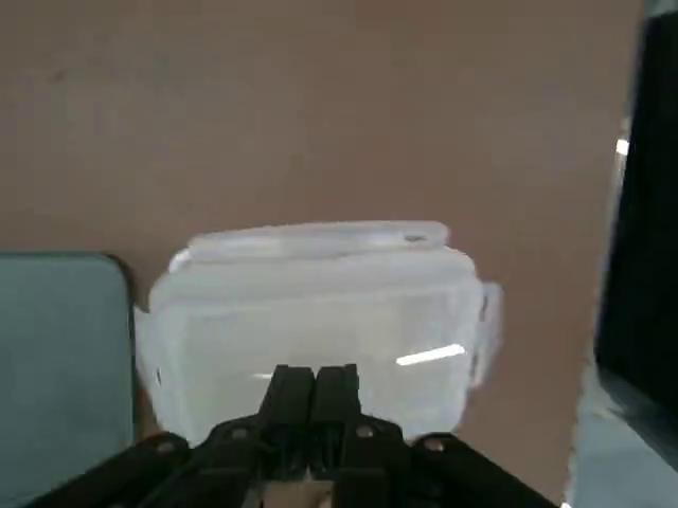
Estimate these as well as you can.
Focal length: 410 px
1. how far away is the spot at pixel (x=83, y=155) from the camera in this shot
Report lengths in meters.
Around 0.352m.
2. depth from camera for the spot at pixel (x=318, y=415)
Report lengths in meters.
Maybe 0.111m.
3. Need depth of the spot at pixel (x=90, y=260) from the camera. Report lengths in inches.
Its depth is about 14.2in.
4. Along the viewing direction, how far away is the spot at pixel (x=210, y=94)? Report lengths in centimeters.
Looks like 36.9cm.
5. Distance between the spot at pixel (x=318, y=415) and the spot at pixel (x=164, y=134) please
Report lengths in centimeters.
My estimate is 33.4cm.
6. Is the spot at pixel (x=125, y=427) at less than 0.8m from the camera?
yes
